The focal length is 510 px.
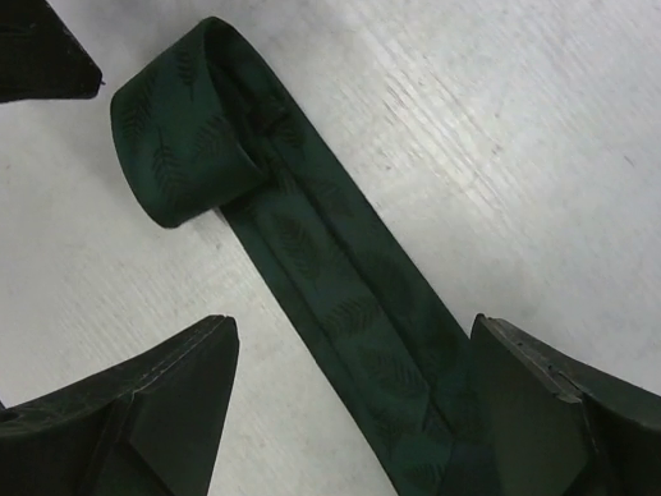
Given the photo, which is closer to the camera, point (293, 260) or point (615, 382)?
point (615, 382)

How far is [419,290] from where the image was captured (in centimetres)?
24.8

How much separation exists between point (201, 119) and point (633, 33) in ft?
0.650

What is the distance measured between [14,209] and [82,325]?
3.15 inches

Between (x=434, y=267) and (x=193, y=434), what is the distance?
16.2cm

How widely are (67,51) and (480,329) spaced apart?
0.170 meters

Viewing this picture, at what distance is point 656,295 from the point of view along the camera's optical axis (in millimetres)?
226

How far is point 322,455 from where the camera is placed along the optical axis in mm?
267

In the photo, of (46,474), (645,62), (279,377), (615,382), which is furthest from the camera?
(279,377)

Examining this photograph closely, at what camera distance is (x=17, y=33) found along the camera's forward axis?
168mm

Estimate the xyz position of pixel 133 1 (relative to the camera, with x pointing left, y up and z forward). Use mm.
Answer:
(107, 134, 279)

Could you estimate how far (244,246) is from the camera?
27.0cm

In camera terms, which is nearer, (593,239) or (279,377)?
(593,239)

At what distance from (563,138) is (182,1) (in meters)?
0.209

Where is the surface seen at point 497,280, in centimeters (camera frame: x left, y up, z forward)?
(-8.2, -1.6, 24.2)

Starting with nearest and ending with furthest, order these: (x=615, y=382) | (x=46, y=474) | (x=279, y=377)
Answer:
(x=46, y=474)
(x=615, y=382)
(x=279, y=377)

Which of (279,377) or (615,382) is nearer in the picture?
(615,382)

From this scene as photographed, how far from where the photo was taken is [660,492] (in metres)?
0.056

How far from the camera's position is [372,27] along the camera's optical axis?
0.250 meters

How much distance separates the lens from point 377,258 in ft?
0.826

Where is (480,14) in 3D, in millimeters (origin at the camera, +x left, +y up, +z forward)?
(-72, 112, 238)

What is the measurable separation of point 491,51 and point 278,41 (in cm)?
10.7

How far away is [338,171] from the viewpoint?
25.6 cm
